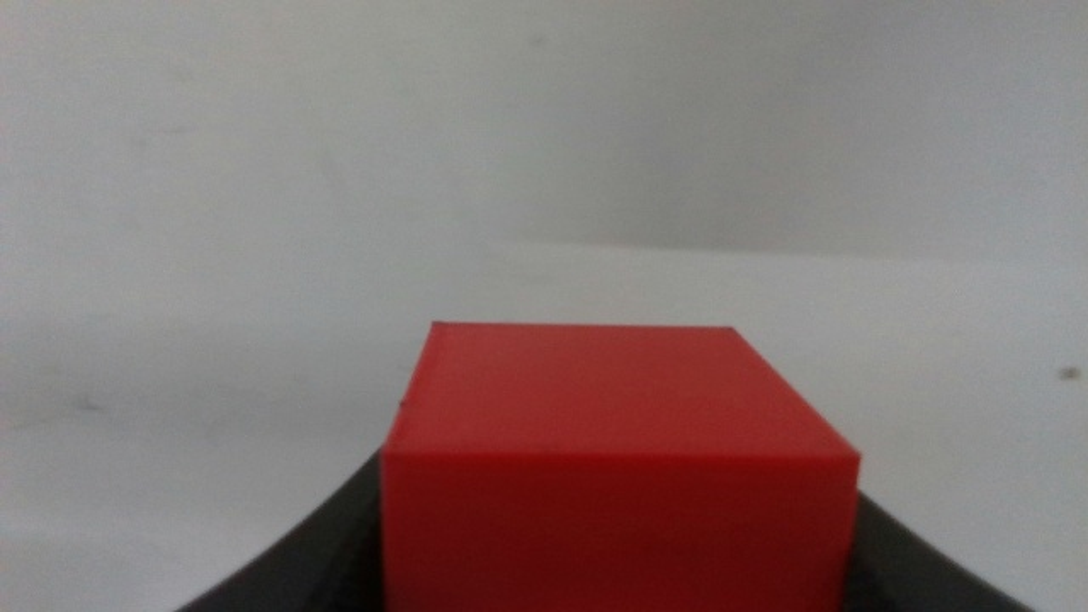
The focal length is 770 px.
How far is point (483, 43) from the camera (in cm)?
17.7
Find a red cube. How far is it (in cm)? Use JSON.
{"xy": [616, 468], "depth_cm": 9.6}
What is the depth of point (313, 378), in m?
0.197
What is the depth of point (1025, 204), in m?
0.185
